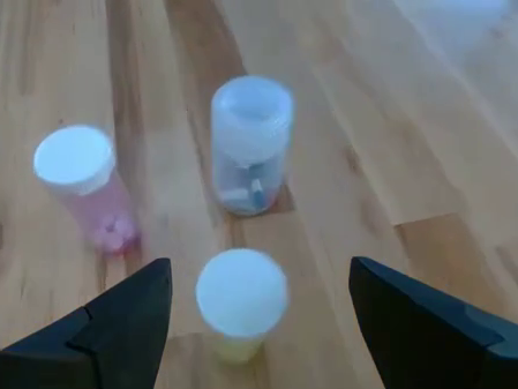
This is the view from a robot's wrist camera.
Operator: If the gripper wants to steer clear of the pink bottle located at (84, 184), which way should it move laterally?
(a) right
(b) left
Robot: a
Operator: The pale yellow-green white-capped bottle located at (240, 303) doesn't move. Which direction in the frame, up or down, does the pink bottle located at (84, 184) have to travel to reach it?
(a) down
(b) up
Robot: a
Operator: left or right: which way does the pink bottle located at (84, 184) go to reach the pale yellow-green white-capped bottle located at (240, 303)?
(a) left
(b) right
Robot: b
